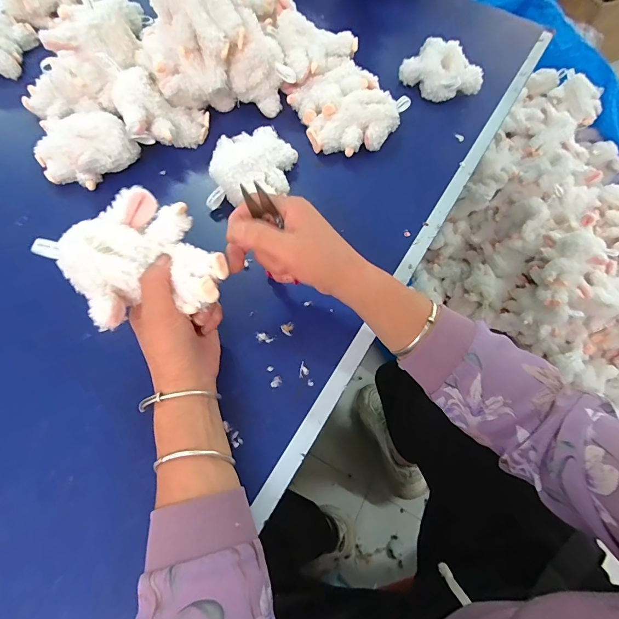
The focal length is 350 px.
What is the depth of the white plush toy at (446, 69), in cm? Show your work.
Endpoints: (398, 74), (483, 74)
Actual span ≈ 13.2 cm
Apparent span = 483 - 398 = 85 px
Depth = focal length * actual span / apparent span = 350 * 13.2 / 85 = 54.4 cm
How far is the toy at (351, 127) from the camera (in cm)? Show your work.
Endpoints: (316, 153), (405, 96)
Actual span ≈ 14.6 cm
Apparent span = sqrt((405 - 316)^2 + (153 - 96)^2) = 106 px
Depth = focal length * actual span / apparent span = 350 * 14.6 / 106 = 48.2 cm
